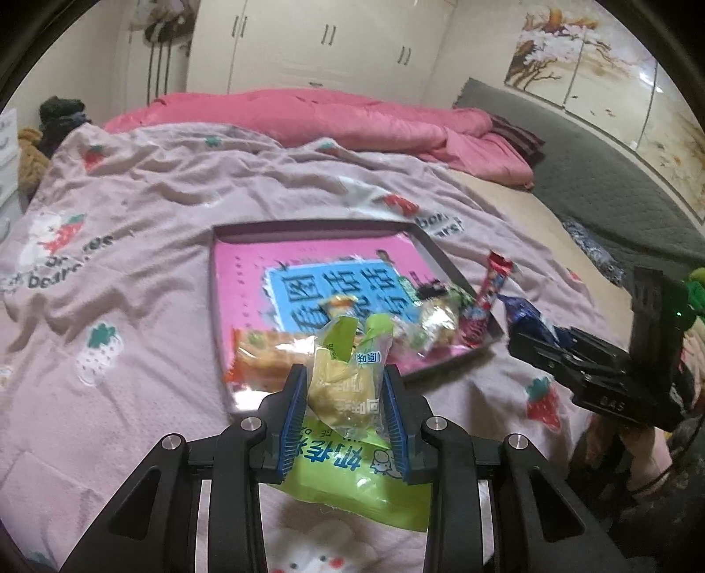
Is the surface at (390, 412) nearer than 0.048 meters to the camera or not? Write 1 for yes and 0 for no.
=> 0
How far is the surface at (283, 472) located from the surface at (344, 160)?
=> About 0.595 meters.
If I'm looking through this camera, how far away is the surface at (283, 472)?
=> About 0.067 meters.
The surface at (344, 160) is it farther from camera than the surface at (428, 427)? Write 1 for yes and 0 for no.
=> 1
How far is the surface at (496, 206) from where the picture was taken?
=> About 0.582 meters.
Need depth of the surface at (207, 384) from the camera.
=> About 0.192 meters.
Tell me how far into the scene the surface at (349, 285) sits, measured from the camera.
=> About 0.313 meters.
